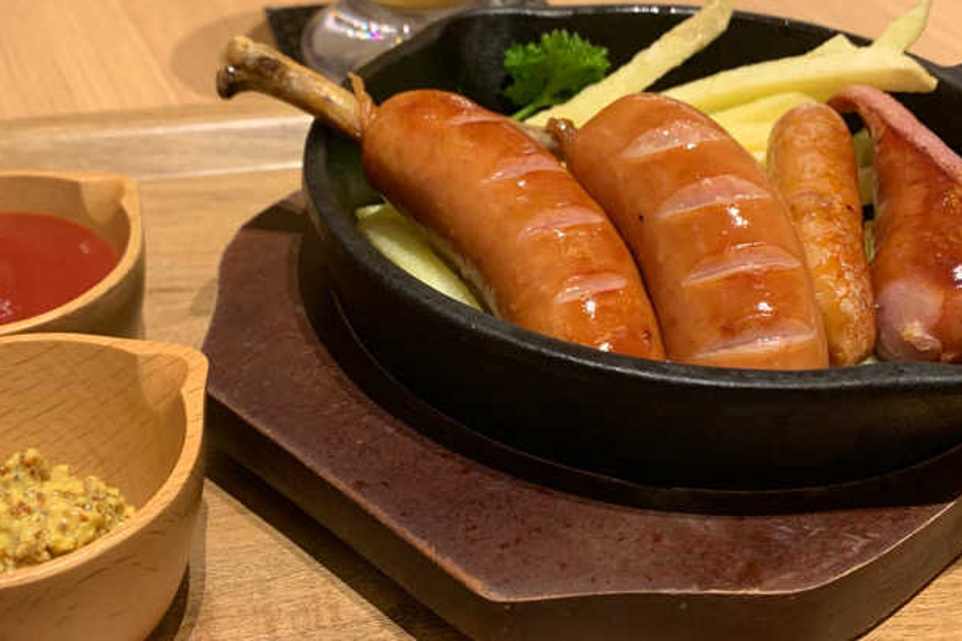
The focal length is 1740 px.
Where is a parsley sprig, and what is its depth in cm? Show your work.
Location: (551, 71)
Edges: (506, 91), (604, 47)
Span in pixels = sqrt((604 - 506)**2 + (91 - 47)**2) = 107 px
Actual span ~ 3.2 cm
Distance = focal length * actual span / span in pixels = 1740 * 3.2 / 107 = 52.0 cm
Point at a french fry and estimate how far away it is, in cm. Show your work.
Location: (807, 75)
Edges: (668, 93), (922, 66)
Span in pixels = sqrt((922 - 668)**2 + (93 - 66)**2) = 255 px
Actual span ~ 7.1 cm
Distance = focal length * actual span / span in pixels = 1740 * 7.1 / 255 = 48.4 cm
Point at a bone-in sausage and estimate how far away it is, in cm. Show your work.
Location: (509, 219)
Edges: (379, 105), (662, 355)
Span in pixels = sqrt((662 - 379)**2 + (355 - 105)**2) = 378 px
Actual span ~ 9.3 cm
Distance = focal length * actual span / span in pixels = 1740 * 9.3 / 378 = 42.8 cm
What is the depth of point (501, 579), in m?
0.376
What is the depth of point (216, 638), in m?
0.391
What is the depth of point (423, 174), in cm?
44.1
